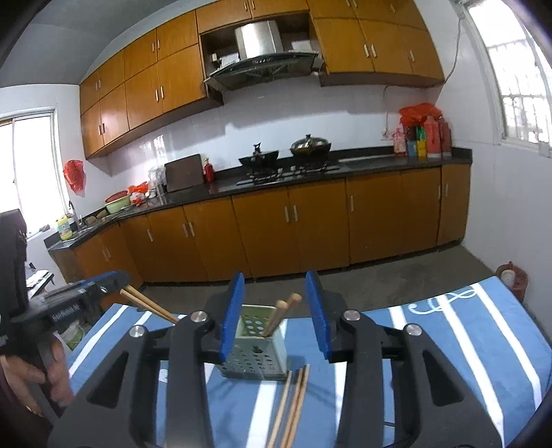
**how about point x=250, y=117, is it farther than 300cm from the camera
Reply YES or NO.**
NO

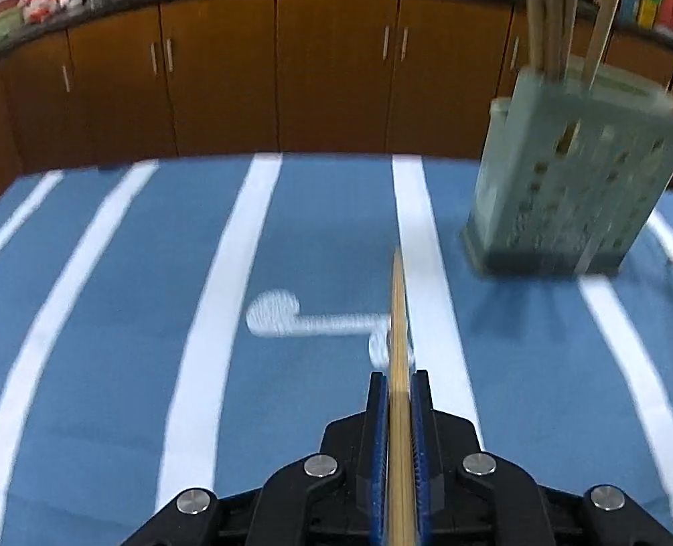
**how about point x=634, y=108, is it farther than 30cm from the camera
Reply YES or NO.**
NO

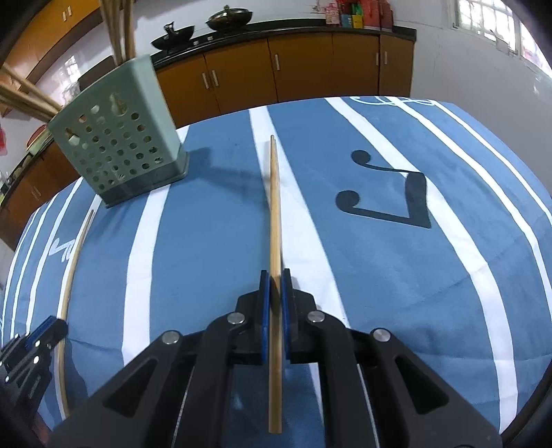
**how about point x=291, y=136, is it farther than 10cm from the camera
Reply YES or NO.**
YES

